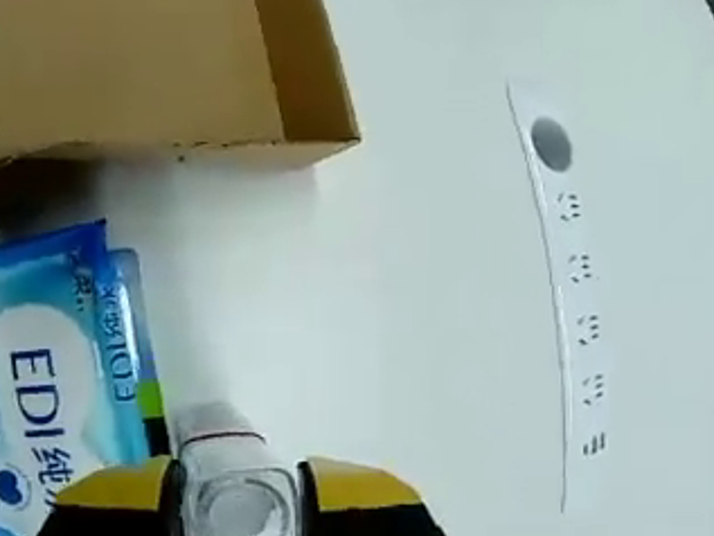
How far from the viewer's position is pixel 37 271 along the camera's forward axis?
0.505 ft

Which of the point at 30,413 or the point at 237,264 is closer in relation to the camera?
the point at 30,413

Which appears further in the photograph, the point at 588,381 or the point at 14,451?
the point at 588,381

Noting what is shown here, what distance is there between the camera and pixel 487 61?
0.30 metres

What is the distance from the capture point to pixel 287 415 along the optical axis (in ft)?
0.73

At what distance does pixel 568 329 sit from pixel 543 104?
0.16m

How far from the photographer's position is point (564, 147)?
1.040 feet

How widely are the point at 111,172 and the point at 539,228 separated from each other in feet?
0.84

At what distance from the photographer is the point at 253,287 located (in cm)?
22.5

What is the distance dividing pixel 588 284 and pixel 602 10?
287 millimetres

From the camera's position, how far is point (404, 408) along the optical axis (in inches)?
9.69

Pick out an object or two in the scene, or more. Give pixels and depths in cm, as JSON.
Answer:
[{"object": "blue soft wipes pack", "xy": [21, 386], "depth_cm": 14.7}, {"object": "white socket strip", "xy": [568, 296], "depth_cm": 29.9}, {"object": "tabletop", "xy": [462, 172], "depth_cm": 27.8}]

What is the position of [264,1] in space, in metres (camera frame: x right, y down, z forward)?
(-0.044, -0.147, 0.228)

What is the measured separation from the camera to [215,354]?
214mm

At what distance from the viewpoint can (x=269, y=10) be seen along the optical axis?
0.23m

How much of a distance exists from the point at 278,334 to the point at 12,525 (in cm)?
15.5

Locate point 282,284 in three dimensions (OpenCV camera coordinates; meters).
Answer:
(-0.036, 0.008, 0.230)

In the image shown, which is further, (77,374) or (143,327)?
(143,327)
